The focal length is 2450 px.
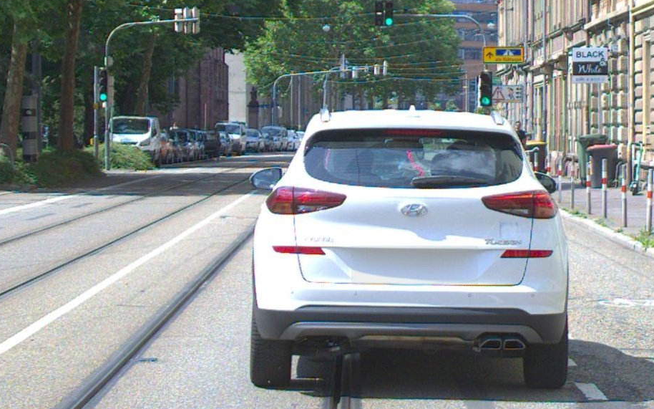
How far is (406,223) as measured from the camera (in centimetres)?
1332

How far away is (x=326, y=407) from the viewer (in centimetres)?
1366

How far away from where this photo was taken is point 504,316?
13.3m

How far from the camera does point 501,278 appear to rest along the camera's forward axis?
13338 millimetres

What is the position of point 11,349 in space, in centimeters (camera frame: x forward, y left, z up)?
(1658, 212, -96)

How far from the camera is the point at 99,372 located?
50.1ft

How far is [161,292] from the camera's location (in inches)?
874

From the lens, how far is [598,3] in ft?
240

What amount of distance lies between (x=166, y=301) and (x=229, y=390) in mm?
6812

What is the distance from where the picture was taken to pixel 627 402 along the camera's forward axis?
14.0m

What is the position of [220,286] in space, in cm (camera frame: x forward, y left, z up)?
(2343, 101, -78)

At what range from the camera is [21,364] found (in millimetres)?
15369

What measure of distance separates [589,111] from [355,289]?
6304 cm

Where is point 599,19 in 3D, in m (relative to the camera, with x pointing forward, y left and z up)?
(71.23, -7.95, 5.34)
